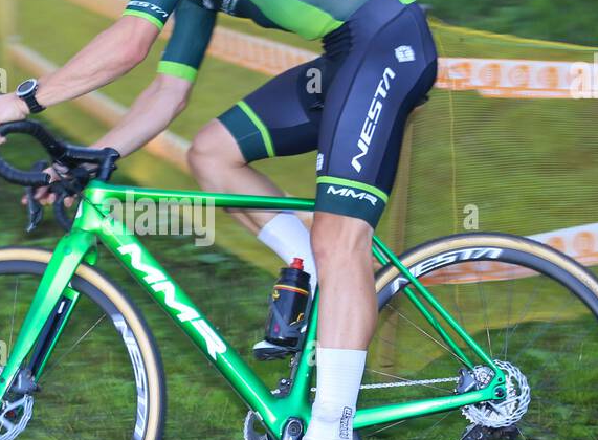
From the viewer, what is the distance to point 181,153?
5613 millimetres

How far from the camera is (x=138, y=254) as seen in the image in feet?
13.4

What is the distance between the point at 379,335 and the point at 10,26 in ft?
9.02

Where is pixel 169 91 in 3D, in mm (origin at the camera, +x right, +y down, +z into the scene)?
(-433, -428, 4270)

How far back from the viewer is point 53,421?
190 inches

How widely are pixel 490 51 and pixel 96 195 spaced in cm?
173

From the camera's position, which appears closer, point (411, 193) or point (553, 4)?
point (411, 193)

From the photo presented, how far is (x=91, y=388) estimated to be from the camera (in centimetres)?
486

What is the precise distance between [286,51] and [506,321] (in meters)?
1.47

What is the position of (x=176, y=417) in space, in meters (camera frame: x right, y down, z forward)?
(-0.49, 0.79, 5.07)

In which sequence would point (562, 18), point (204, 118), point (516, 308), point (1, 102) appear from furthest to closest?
point (562, 18), point (204, 118), point (516, 308), point (1, 102)

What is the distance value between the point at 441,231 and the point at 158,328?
4.55 feet

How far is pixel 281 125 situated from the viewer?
4295 mm

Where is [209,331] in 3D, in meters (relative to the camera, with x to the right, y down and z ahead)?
(-0.29, 0.36, 4.13)

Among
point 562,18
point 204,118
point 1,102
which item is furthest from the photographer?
point 562,18

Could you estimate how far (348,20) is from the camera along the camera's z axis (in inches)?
160

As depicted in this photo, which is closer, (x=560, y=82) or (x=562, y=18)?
(x=560, y=82)

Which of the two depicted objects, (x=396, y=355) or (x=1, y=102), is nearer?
(x=1, y=102)

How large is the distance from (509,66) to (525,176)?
425 mm

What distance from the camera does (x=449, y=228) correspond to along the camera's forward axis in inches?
196

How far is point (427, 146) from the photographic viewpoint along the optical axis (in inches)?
193

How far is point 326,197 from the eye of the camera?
3.99 m

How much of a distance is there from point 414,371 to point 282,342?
0.77 m
